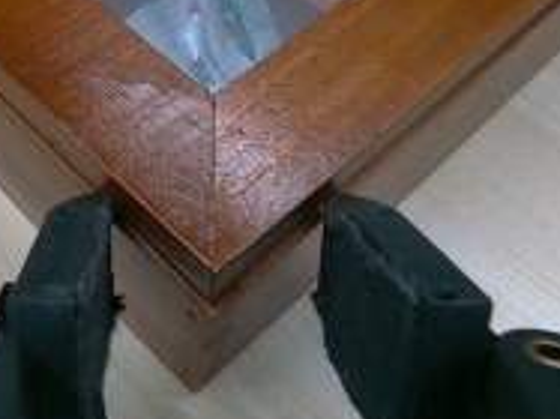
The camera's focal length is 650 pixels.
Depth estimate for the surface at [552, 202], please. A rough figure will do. It's 18 centimeters away.
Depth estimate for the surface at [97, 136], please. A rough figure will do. It's 9 centimeters away.
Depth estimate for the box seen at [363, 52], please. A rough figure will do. It's 10 centimeters away.
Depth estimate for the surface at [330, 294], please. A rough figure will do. It's 9 centimeters away.
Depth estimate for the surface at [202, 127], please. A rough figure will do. It's 9 centimeters away.
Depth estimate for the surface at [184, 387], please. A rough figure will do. It's 14 centimeters away.
